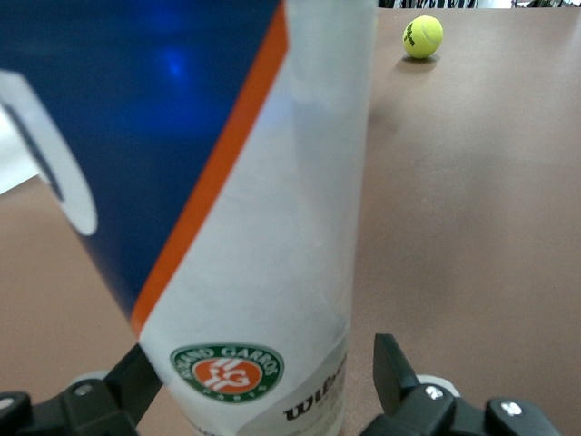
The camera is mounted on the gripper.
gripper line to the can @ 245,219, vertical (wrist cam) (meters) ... up: 0.070
